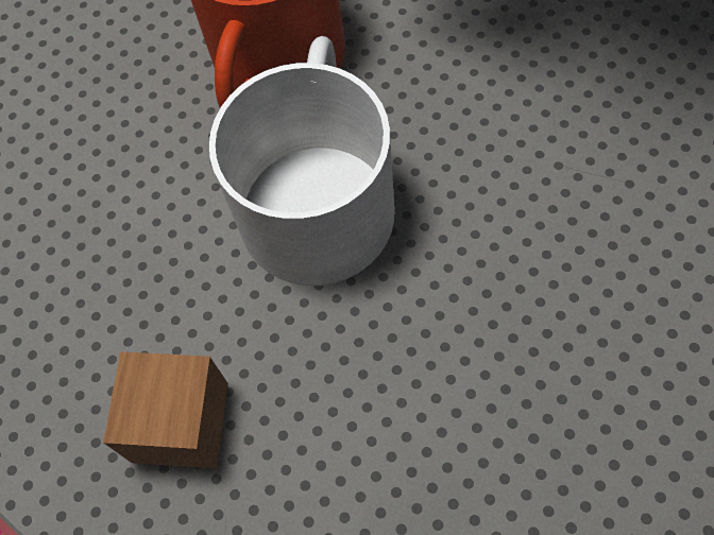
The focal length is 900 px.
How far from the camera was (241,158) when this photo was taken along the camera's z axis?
482mm

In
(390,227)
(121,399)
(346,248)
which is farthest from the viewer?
(390,227)

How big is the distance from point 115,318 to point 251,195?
0.333ft

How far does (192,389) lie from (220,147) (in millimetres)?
120

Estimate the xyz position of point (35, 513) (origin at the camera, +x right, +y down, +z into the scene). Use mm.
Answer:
(-161, 123, 446)

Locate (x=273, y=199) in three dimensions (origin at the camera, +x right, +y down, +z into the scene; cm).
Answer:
(-4.7, -3.9, 50.5)

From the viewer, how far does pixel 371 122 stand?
1.513 ft

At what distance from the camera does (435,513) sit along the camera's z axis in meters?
0.433

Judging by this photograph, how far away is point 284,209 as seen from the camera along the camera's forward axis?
50.2 cm

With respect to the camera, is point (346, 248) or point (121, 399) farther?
point (346, 248)

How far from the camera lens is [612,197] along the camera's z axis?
0.496 meters

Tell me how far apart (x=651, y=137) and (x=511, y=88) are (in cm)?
8.3

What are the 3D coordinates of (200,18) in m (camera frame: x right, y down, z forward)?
(-0.085, -0.136, 0.488)

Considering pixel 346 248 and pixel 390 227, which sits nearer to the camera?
pixel 346 248

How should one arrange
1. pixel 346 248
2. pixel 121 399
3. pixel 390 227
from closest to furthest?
pixel 121 399
pixel 346 248
pixel 390 227

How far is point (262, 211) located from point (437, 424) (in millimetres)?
138

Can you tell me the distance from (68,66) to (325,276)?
0.741 feet

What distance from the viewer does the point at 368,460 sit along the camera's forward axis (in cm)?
44.6

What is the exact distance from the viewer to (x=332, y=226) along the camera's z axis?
0.428 metres

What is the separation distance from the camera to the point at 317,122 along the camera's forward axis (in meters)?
0.493

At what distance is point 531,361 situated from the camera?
18.16 inches

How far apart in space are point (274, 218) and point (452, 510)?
16.3 cm
